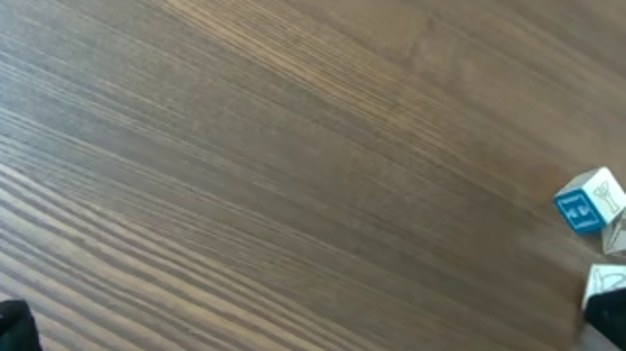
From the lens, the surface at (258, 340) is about 328 millimetres away.
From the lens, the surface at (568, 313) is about 399 millimetres away.
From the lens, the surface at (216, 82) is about 360 millimetres away.
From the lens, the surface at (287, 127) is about 368 millimetres away.
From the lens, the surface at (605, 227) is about 420 millimetres away.
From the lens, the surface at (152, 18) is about 358 millimetres away.
